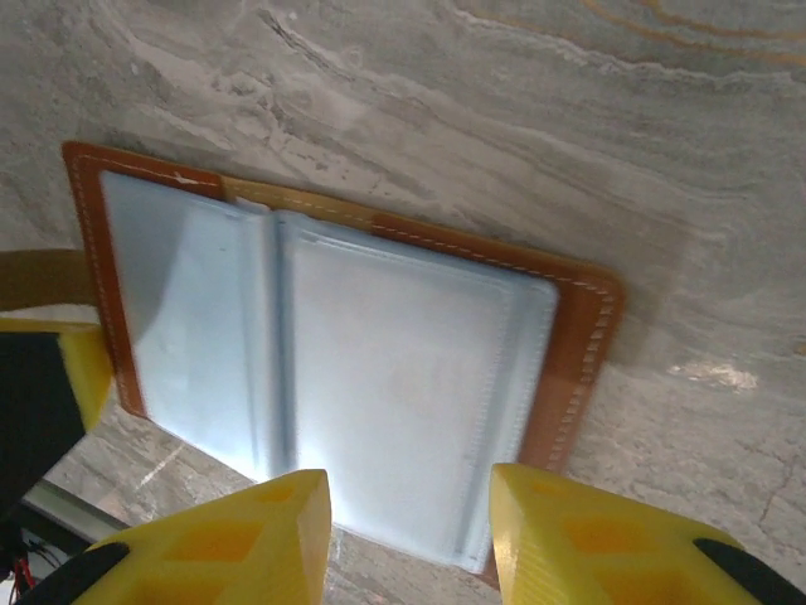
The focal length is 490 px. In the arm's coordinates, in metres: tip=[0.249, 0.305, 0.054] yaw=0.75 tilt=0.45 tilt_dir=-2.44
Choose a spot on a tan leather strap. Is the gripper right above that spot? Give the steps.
Tan leather strap: at (38, 277)
Going straight down, the gripper lands at: (468, 395)
Error right in the image ≈ -0.154 m
Error up in the image ≈ 0.011 m
Image right, in the arm's axes = (cos(yaw), sin(yaw)) = (cos(0.75), sin(0.75)) = (0.732, 0.682)
Image up, in the arm's axes = (-sin(yaw), cos(yaw)) = (-0.682, 0.732)
Move = error right * image right + error up * image up = -0.154 * (0.732, 0.682) + 0.011 * (-0.682, 0.732) = (-0.120, -0.097) m
Target = tip + move = (0.249, 0.305) + (-0.120, -0.097) = (0.129, 0.208) m
Length of the move = sqrt((-0.120)^2 + (-0.097)^2) = 0.154 m
Lined up (within 0.02 m)? 0.154 >= 0.02, so no
